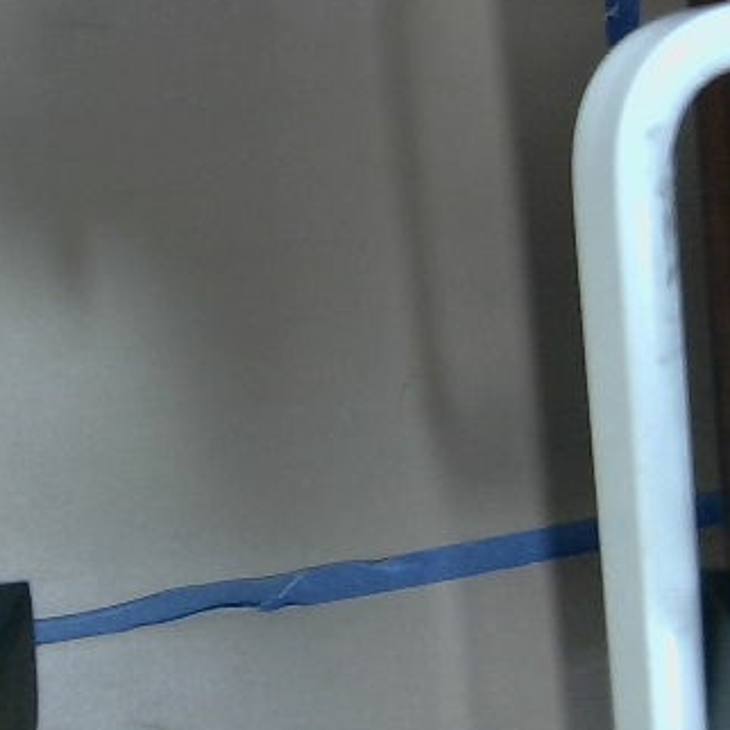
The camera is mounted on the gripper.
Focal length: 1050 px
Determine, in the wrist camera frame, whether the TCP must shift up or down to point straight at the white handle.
up
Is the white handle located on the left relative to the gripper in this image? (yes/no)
no
